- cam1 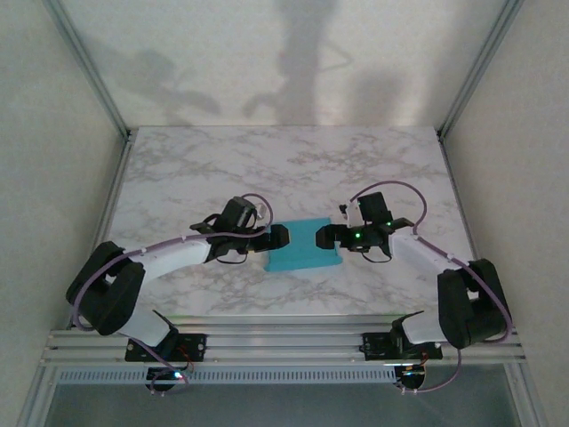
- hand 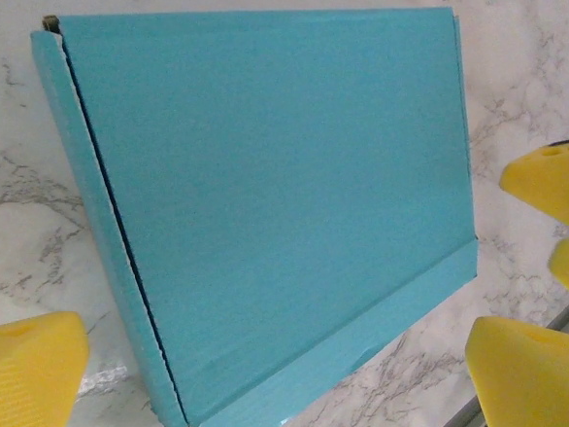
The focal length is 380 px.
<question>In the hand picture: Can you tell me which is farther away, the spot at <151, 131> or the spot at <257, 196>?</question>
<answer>The spot at <257, 196> is the farther one.</answer>
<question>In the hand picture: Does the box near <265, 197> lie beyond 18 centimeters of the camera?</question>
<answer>No.</answer>
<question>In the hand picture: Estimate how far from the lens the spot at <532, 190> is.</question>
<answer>The depth is 22.8 centimeters.</answer>
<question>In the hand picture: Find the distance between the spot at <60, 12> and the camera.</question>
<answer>Roughly 11.7 centimeters.</answer>
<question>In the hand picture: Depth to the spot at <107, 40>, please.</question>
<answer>Estimated at 9.9 centimeters.</answer>
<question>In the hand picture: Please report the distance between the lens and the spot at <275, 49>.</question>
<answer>It's roughly 13.5 centimeters from the lens.</answer>
